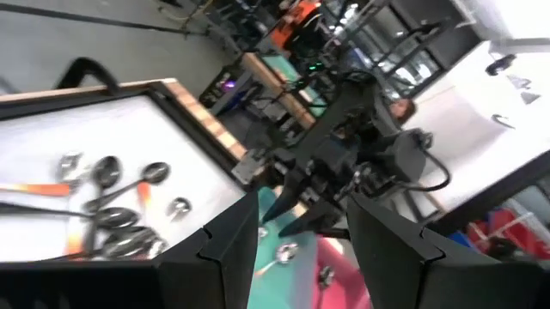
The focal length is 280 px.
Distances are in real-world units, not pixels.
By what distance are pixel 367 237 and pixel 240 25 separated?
4.496m

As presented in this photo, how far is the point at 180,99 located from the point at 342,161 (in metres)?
0.563

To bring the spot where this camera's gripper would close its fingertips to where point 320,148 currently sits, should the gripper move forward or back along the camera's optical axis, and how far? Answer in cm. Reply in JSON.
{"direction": "forward", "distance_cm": 27.5}

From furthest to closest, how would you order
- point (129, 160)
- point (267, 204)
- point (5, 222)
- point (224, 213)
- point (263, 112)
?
point (263, 112)
point (267, 204)
point (129, 160)
point (5, 222)
point (224, 213)

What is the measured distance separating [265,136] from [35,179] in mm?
2711

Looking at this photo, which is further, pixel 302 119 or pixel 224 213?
pixel 302 119

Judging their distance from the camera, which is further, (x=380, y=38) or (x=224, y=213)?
(x=380, y=38)

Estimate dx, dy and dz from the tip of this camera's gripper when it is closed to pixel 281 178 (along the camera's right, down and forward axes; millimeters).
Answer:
(-4, 17, 348)

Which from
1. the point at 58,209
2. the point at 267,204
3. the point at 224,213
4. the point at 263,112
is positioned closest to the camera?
the point at 224,213

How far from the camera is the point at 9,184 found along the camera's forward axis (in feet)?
1.095

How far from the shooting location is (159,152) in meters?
0.570

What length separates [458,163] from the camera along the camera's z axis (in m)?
4.086

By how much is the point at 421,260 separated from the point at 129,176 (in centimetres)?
50.2

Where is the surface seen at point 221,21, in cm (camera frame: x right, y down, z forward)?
(-87.7, -211.2, 429.0)

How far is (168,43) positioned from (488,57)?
4.529 m

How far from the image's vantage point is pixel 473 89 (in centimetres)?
425.9

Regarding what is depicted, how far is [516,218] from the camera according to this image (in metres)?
4.055

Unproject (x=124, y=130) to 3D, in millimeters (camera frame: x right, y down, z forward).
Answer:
(-299, -53, 537)

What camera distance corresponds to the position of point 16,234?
30.8 cm

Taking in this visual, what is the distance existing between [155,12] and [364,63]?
8.624 feet

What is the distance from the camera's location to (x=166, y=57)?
9.343 feet

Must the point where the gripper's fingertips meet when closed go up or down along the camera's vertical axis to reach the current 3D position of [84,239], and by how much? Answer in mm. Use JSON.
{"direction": "down", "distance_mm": 87}

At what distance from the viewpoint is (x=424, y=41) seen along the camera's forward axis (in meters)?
1.938

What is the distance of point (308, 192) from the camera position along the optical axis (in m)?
0.409

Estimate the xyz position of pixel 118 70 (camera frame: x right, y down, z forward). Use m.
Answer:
(-1.224, -0.663, 2.115)

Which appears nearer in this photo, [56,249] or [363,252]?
[363,252]

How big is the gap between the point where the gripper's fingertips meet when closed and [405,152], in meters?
0.302
